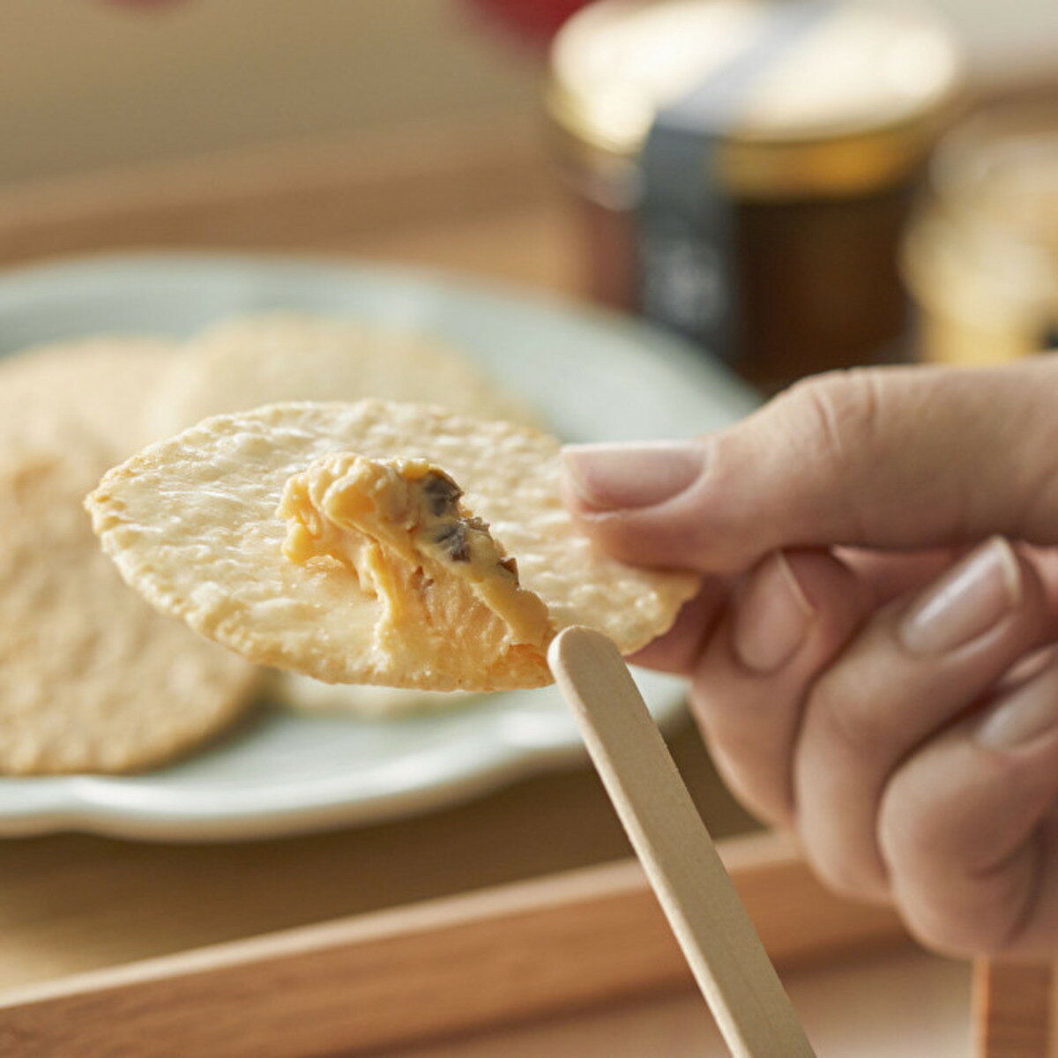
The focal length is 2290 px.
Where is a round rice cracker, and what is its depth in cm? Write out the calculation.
Pixel: (329, 620)
Endpoints: (92, 514), (697, 577)
Span in pixels = √((697 - 92)² + (577 - 514)²) = 608 px
Physical span ≈ 6.7 cm
Depth = focal length × physical span / span in pixels = 2290 × 6.7 / 608 = 25.2 cm
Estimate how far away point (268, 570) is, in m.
0.245
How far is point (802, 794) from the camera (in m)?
0.323
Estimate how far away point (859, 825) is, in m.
0.319
